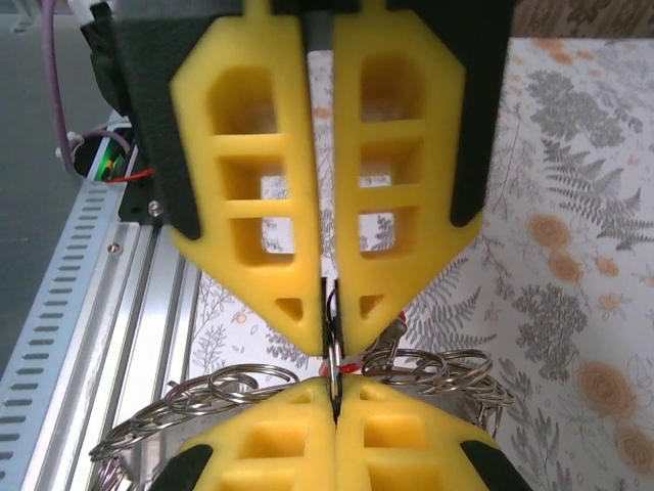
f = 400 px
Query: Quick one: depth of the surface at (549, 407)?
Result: 11.2 in.
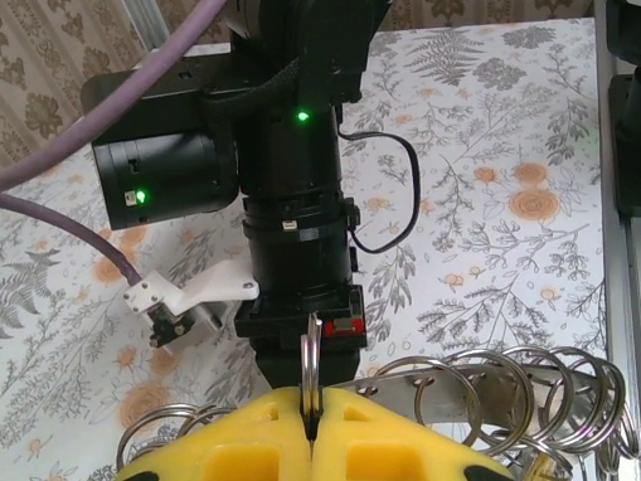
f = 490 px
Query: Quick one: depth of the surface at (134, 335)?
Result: 16.6 in.
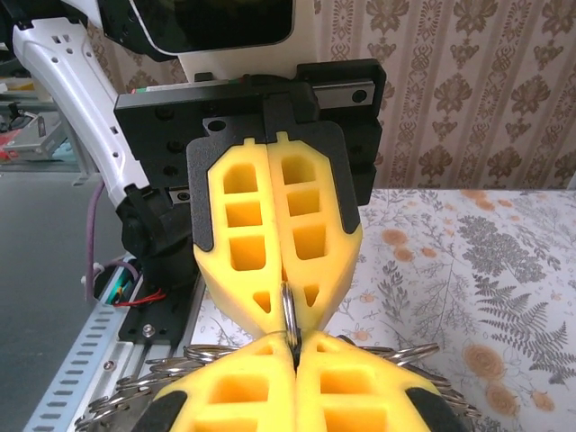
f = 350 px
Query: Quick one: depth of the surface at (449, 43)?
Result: 23.3 in.
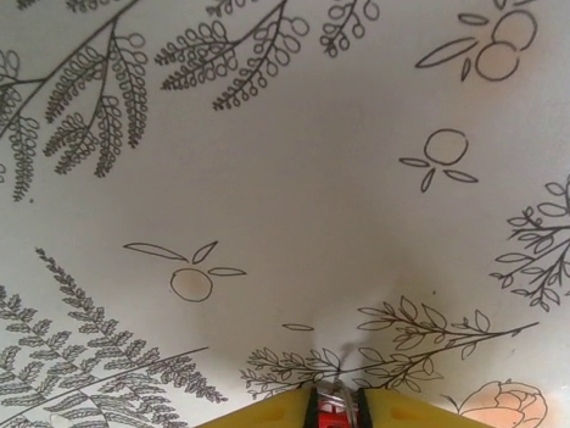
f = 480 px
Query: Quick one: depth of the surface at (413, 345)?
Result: 3.4 in.
